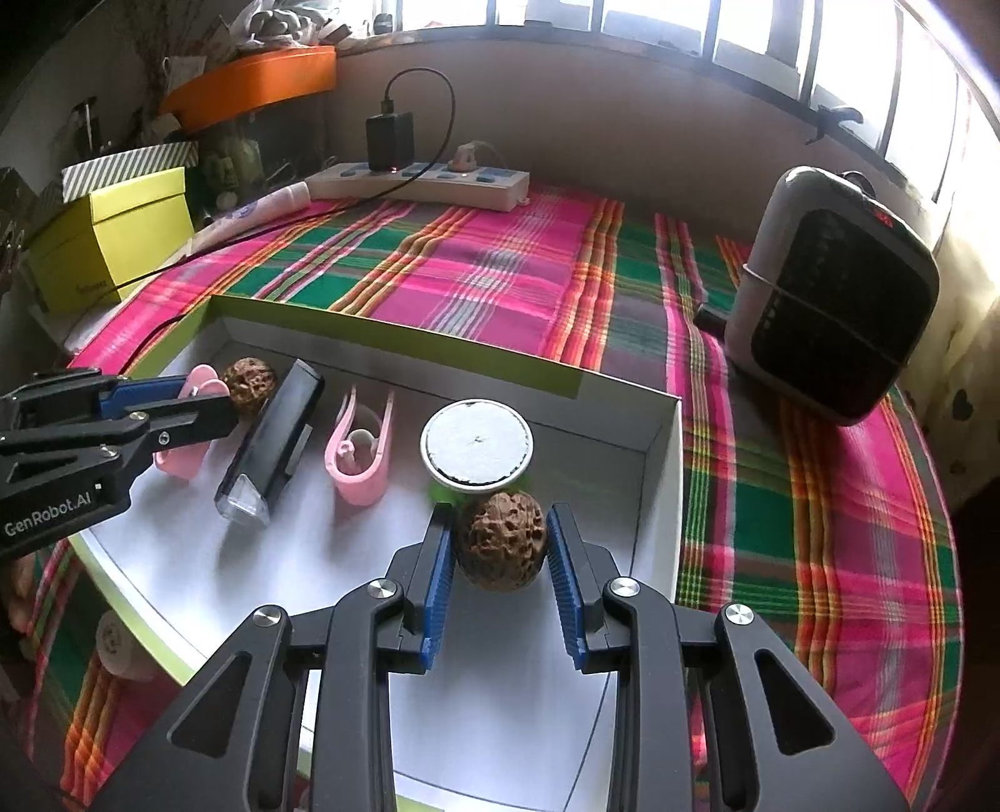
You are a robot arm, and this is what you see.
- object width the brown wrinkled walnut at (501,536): 25 mm.
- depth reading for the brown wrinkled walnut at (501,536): 102 mm.
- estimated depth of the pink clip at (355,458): 134 mm.
